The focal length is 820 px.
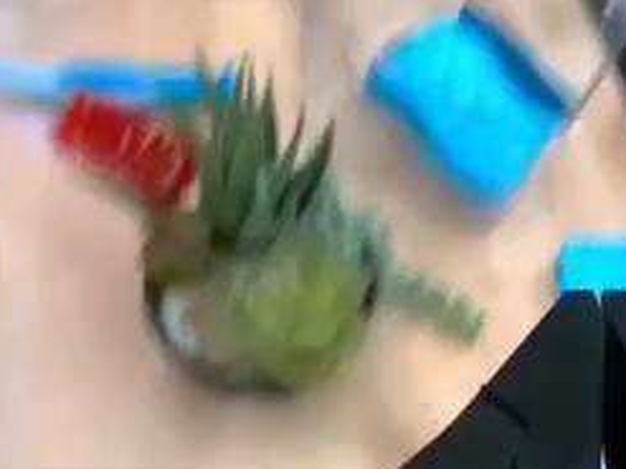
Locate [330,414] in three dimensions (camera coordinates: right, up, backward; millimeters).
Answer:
(11, -87, -414)

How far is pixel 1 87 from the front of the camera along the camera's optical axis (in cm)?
49.2

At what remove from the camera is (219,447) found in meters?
0.403

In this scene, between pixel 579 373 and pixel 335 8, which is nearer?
pixel 579 373

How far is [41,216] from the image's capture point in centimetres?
46.1

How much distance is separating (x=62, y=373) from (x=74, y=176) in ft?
0.368

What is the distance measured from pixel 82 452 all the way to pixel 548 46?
0.396 m

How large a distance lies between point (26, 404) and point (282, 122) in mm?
205

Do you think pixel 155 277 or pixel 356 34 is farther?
pixel 356 34

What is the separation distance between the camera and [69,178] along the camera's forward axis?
18.66 inches

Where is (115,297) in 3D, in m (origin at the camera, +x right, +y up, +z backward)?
(-0.093, -0.030, -0.439)

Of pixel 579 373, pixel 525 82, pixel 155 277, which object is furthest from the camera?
pixel 525 82

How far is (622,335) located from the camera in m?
0.081

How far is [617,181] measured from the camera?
511 mm

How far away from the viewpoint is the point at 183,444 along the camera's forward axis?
0.403 metres

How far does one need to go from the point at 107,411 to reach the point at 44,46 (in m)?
0.231

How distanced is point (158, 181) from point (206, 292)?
0.052m

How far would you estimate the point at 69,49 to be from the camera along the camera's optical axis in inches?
20.61

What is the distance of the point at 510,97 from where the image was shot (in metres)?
0.481

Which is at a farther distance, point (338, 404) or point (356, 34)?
point (356, 34)

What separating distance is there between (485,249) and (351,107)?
127 millimetres

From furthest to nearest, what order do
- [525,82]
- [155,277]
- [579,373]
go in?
[525,82] > [155,277] > [579,373]

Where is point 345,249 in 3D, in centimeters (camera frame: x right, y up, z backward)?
(1.6, -0.7, -37.9)
